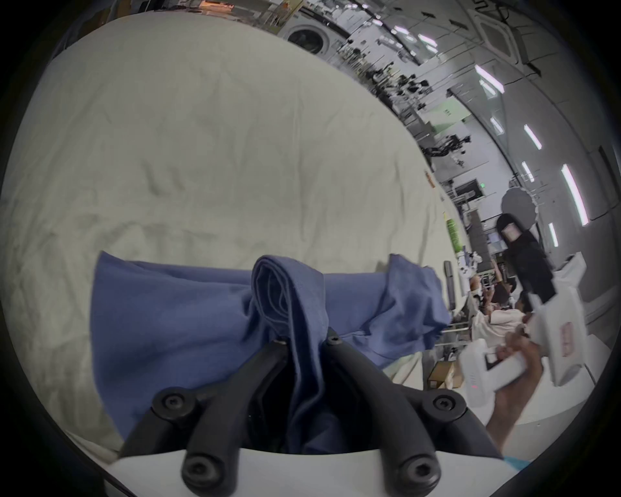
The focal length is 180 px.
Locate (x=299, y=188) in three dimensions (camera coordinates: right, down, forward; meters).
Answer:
(-0.012, -0.066, 0.192)

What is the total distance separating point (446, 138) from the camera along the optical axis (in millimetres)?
2972

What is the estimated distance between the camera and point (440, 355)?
4.908ft

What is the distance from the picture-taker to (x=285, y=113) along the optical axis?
0.220 meters

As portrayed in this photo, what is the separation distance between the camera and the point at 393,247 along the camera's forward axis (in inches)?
10.92

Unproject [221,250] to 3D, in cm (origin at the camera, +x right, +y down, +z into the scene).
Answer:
(-6.7, 0.1, 12.7)

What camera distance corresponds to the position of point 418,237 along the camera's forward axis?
36.4 centimetres

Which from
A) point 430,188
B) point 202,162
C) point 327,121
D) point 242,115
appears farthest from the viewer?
point 430,188

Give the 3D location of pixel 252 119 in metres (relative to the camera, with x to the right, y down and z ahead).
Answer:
(-0.071, -0.157, 0.180)

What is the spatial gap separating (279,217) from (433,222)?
21.34 inches

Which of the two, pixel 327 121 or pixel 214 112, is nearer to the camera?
pixel 214 112

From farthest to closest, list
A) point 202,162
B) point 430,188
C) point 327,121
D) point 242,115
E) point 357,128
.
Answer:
point 430,188 → point 357,128 → point 327,121 → point 242,115 → point 202,162

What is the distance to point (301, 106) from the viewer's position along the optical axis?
252 mm

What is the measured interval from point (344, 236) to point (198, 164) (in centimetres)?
17.1

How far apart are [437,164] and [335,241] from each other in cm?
540.8

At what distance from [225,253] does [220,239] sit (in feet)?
0.040

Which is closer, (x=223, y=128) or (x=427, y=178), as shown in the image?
(x=223, y=128)

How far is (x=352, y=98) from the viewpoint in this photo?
0.458 meters

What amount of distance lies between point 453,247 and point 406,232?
1.712 feet

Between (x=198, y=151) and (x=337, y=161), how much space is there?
195mm

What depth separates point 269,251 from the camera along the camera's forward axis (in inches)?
6.01

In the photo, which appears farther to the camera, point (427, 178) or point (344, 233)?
point (427, 178)

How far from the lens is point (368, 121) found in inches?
17.31
